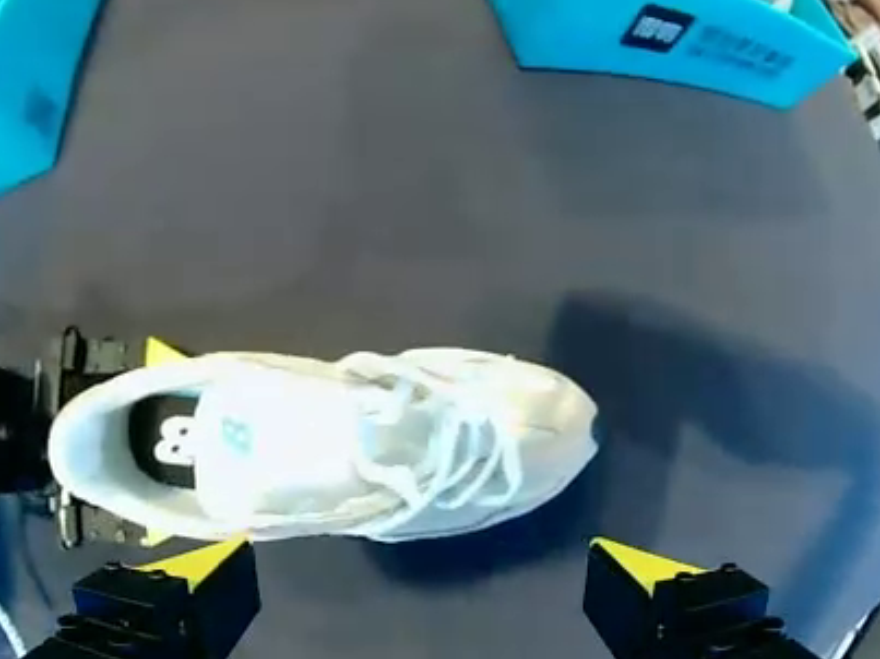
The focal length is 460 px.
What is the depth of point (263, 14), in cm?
29.7
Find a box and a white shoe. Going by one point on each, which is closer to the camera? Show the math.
Box: pixel (579, 5), depth ~ 23.3 cm
White shoe: pixel (424, 441), depth ~ 19.9 cm
Comparison: 19.9 < 23.3
Closer: white shoe
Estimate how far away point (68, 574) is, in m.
0.255
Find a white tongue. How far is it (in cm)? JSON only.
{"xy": [278, 433], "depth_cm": 18.7}
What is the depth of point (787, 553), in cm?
31.1
